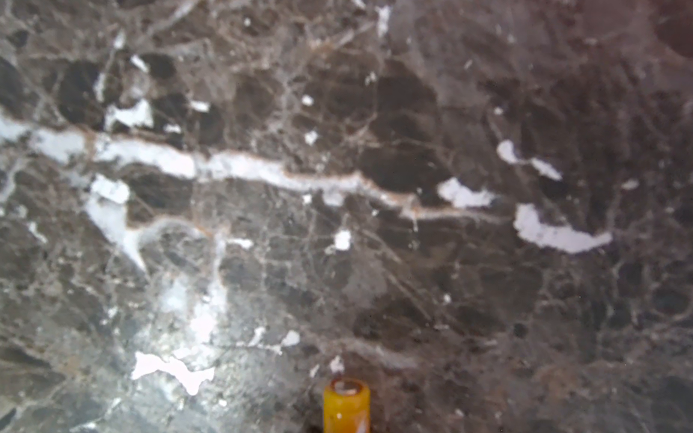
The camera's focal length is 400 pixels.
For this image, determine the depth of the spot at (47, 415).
Roughly 9.4 centimetres from the viewpoint.
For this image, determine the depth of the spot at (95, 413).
Roughly 9.3 centimetres from the viewpoint.
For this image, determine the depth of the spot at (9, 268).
Roughly 9.3 centimetres from the viewpoint.
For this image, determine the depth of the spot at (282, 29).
Roughly 9.2 centimetres from the viewpoint.
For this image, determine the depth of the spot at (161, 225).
Roughly 9.3 centimetres from the viewpoint.
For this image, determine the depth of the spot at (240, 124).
Roughly 9.2 centimetres from the viewpoint.
